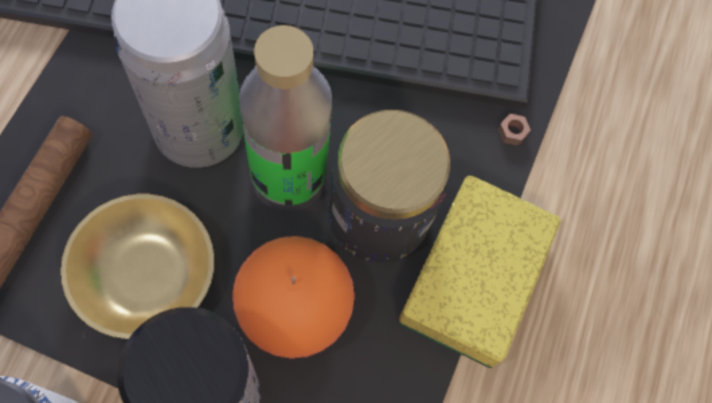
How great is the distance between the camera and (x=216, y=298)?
0.526 meters

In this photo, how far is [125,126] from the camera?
566 mm

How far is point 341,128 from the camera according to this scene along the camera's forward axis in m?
0.577

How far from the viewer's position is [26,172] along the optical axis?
1.723ft

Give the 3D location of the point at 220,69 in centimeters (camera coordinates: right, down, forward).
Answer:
(-7.9, -7.7, 45.5)

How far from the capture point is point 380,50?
58.3 cm

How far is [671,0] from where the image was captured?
63.8cm

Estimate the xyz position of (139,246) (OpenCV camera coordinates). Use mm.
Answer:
(-148, 31, 531)

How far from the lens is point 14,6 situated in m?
0.578

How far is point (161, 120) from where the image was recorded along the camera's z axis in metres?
0.487

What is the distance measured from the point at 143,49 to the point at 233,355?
17.1 centimetres

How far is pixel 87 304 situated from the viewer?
50.2 centimetres

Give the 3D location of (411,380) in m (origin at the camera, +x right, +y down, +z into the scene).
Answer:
(0.037, 0.119, 0.515)
